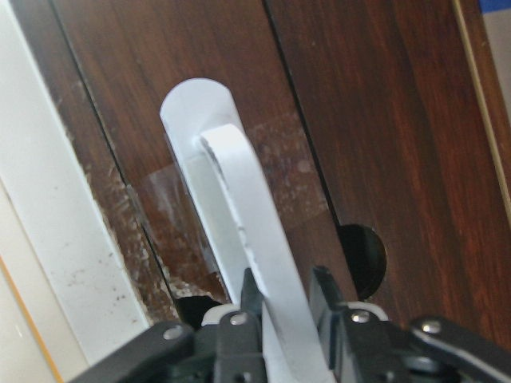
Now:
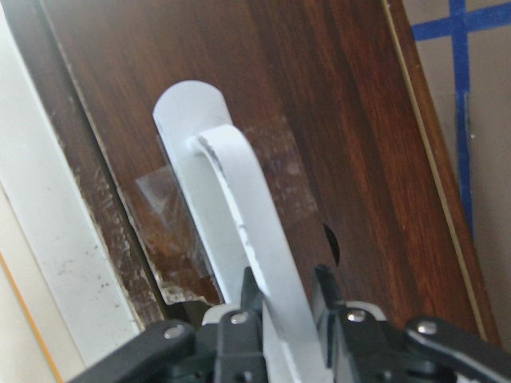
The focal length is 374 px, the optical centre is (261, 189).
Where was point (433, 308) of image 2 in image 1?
[490, 324]
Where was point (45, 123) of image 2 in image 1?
[50, 111]
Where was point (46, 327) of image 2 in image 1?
[56, 345]
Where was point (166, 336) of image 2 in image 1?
on the gripper
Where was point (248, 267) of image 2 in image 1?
moved
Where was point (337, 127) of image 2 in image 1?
[387, 115]
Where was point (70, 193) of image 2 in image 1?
[81, 193]
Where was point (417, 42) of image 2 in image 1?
[485, 14]
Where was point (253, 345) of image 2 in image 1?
on the gripper
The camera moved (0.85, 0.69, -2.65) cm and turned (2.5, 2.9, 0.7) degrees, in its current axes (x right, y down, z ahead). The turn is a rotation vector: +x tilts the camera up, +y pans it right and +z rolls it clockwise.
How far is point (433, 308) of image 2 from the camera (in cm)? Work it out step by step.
Same point in image 1: (490, 324)
Lens distortion: small
With the camera's turn undone = (490, 324) rotated by (-2.5, -2.9, -0.7) degrees = (470, 336)
Parallax in x = 470 − 433 = 37 px
Pixels from centre = 470 − 261 = 209 px
Depth = (focal length × move right − pixels from centre × move ahead) ÷ parallax = (374 × 0.85 − 209 × (-2.65)) ÷ 37 = (317.9 − (-553.85)) ÷ 37 = 871.75 ÷ 37 = 23.6 cm
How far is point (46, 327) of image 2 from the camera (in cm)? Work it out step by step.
Same point in image 1: (56, 345)
Lens distortion: small
With the camera's turn undone = (56, 345) rotated by (-2.5, -2.9, -0.7) degrees = (28, 372)
Parallax in y = 372 − 327 = 45 px
Pixels from centre = 372 − 189 = 183 px
Depth = (focal length × move down − pixels from centre × move ahead) ÷ parallax = (374 × 0.69 − 183 × (-2.65)) ÷ 45 = (258.06 − (-484.95)) ÷ 45 = 743.01 ÷ 45 = 16.5 cm
